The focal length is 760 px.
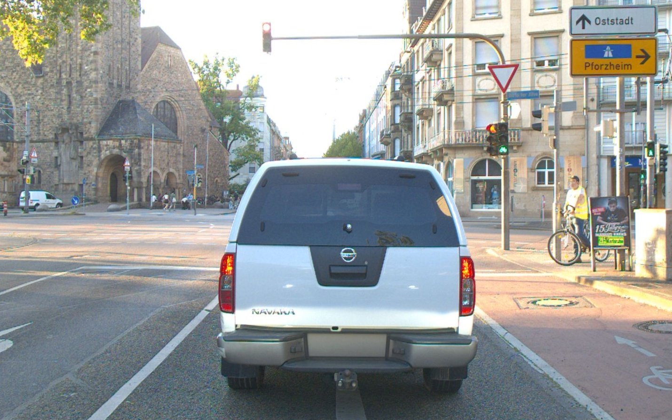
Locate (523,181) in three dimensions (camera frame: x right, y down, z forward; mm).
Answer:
(12325, -1787, 49490)

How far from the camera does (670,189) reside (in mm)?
46262

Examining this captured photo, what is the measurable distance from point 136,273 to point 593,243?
9.08 meters

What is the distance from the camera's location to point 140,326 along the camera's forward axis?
859cm

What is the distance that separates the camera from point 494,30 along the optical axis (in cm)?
5006

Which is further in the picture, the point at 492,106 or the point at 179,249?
the point at 492,106

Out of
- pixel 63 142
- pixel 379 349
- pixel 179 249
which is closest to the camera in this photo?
pixel 379 349

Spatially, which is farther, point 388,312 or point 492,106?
point 492,106

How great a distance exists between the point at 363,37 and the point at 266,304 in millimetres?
16790

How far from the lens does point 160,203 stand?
74764 mm

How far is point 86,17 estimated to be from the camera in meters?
22.4

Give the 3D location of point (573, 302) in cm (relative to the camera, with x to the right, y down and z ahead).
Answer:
(322, 119, 1023)

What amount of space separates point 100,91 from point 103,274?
67563 millimetres

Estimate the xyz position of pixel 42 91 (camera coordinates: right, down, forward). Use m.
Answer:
(-30.50, -11.78, 79.59)

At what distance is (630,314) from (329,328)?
17.8 ft

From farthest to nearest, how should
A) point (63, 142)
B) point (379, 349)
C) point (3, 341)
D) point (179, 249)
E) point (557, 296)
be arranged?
point (63, 142) → point (179, 249) → point (557, 296) → point (3, 341) → point (379, 349)

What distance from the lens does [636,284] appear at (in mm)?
10619

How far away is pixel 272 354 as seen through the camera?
16.2 feet

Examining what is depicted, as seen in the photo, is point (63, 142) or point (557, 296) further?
point (63, 142)

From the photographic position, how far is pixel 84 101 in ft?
254

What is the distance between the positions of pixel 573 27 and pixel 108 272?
9519 mm

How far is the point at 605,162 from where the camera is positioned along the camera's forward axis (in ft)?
156

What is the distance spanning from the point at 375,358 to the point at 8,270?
12488 millimetres
